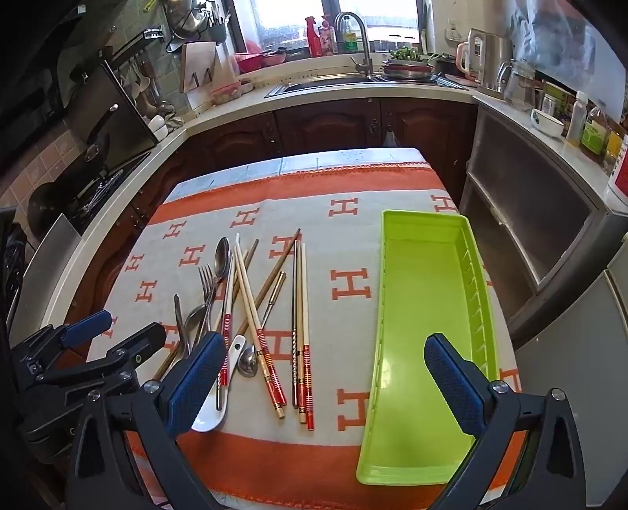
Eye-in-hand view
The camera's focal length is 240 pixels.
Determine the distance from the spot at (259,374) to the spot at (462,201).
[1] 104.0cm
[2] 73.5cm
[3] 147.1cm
1
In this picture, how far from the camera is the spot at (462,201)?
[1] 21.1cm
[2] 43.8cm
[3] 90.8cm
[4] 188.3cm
3
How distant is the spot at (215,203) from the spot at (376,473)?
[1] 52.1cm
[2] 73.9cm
1
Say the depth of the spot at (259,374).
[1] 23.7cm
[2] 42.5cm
1
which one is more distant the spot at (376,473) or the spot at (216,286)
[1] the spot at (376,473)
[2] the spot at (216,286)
2
